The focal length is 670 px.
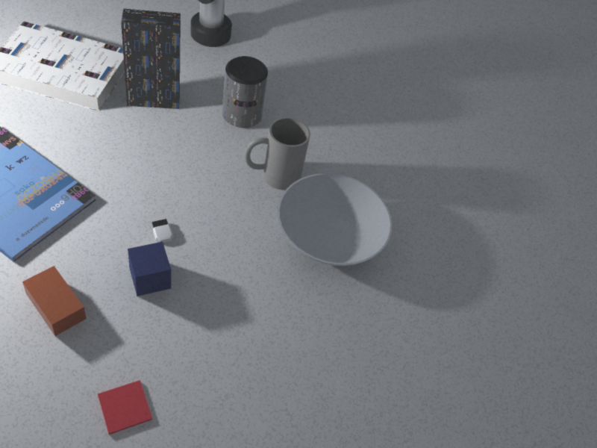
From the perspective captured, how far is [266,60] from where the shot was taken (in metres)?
1.357

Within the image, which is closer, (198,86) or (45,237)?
(45,237)

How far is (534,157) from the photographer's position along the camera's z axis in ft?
4.251

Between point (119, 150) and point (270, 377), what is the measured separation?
483mm

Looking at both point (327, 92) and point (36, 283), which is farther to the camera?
point (327, 92)

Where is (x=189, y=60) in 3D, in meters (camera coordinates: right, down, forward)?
(-0.215, -0.320, 1.321)

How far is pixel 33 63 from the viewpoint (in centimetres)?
120.5

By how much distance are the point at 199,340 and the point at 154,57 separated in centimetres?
49.4

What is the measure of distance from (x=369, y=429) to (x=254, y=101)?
58.8 cm

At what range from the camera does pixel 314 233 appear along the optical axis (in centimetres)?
109.8

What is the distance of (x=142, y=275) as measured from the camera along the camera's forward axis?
37.25 inches

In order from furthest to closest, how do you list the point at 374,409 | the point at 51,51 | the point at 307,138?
the point at 51,51 → the point at 307,138 → the point at 374,409

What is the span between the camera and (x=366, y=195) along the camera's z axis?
1119 mm

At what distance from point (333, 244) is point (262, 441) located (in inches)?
13.55

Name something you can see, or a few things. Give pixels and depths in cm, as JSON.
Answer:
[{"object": "plug", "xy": [162, 231], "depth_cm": 104.7}, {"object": "mug", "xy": [280, 155], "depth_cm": 108.7}, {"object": "book", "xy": [60, 66], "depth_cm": 121.1}, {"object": "block", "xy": [149, 268], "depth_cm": 95.5}]

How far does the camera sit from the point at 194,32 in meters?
1.342

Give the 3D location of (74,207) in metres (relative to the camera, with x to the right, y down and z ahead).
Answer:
(-0.348, -0.025, 1.049)

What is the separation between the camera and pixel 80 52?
124.1cm
